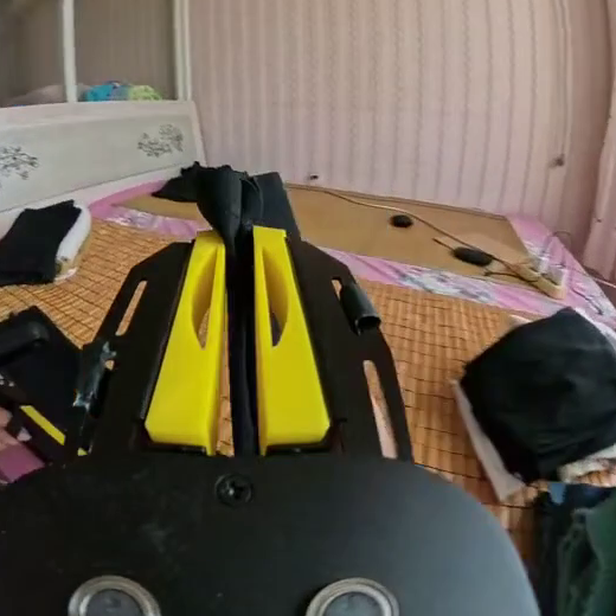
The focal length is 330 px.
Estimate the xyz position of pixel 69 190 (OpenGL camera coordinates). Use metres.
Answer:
(-1.189, 0.550, -1.299)

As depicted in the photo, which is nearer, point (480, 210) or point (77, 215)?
point (77, 215)

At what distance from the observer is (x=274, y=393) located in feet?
0.233

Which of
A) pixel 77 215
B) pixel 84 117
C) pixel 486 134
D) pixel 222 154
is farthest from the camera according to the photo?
pixel 222 154

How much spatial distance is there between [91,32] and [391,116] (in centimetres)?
253.6

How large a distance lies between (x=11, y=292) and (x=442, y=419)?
3.863 feet

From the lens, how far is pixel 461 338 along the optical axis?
2.626ft

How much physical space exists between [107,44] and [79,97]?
3.505ft

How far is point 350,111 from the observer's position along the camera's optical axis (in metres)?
1.753

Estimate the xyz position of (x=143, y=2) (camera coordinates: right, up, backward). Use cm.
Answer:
(-112.3, 220.2, -152.6)

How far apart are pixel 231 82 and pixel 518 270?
2012 millimetres

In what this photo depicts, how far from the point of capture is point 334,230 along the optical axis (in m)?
1.365

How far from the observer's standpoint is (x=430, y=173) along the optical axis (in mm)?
1801

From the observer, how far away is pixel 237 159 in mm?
2131

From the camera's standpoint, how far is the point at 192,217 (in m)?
1.413

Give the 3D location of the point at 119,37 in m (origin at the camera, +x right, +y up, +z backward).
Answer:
(-1.413, 2.070, -1.705)

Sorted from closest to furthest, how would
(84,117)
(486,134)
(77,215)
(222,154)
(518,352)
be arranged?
(518,352) → (77,215) → (84,117) → (486,134) → (222,154)

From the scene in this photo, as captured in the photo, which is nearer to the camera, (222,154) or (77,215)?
(77,215)

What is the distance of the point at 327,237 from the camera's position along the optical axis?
4.256 ft

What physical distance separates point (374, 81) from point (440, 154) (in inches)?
22.24

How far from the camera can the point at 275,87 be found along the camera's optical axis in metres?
1.786

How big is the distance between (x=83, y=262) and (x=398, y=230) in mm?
1261

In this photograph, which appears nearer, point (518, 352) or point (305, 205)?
point (518, 352)
